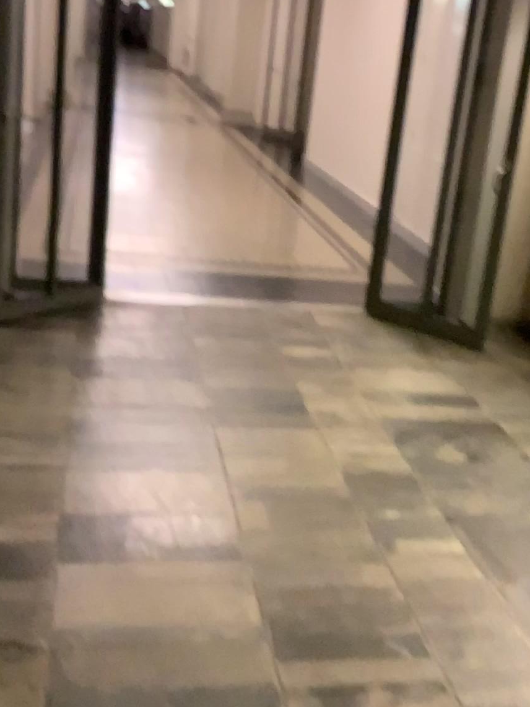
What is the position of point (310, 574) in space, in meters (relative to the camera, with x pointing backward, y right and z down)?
(-3.15, 0.14, 0.69)

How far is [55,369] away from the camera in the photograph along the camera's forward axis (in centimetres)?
462

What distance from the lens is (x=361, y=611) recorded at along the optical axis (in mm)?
2966

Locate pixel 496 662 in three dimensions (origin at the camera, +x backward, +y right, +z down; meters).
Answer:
(-2.77, 0.64, 0.86)

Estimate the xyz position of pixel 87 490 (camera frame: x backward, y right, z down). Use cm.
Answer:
(-353, -61, 47)

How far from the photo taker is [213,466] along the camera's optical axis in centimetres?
382

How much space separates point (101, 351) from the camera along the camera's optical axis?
4.92m

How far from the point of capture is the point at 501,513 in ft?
12.1

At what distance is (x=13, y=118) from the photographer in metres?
4.89

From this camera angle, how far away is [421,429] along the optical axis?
440cm

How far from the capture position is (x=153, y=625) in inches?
110

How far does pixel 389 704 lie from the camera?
8.41 feet
